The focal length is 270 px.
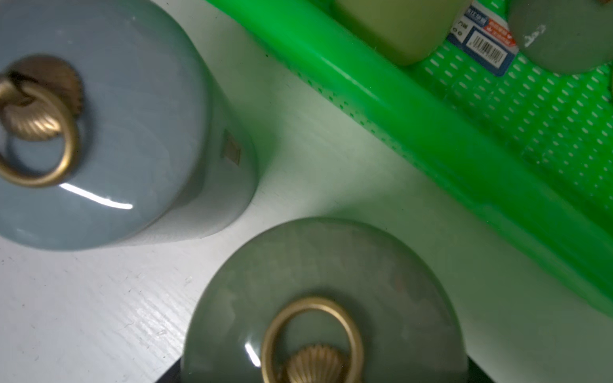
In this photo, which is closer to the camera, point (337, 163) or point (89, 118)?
point (89, 118)

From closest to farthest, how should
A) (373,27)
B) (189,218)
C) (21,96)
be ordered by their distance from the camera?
(21,96) → (189,218) → (373,27)

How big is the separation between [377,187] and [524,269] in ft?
0.34

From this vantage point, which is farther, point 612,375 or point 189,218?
point 612,375

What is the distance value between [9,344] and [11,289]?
28 millimetres

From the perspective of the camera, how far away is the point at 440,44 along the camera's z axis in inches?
6.53

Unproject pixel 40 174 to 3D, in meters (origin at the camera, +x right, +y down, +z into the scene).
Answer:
(-0.068, -0.004, 0.073)

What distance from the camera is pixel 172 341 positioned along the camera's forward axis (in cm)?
15.5

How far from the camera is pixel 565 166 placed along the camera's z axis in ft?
0.53

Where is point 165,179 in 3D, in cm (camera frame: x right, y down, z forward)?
(-4.0, -0.3, 7.9)

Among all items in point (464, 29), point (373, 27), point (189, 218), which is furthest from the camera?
point (464, 29)

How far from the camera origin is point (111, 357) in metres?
0.15

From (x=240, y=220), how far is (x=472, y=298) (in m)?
0.15

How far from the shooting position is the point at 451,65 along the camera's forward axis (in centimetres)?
17.0

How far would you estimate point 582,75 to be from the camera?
0.17 meters

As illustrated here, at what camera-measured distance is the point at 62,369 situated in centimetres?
15.4

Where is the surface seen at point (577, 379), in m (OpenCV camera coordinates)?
(0.165, 0.107, 0.148)

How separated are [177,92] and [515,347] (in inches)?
8.37

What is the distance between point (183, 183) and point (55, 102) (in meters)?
0.03

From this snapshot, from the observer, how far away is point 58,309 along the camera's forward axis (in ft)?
0.52

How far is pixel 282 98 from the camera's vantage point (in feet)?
0.56
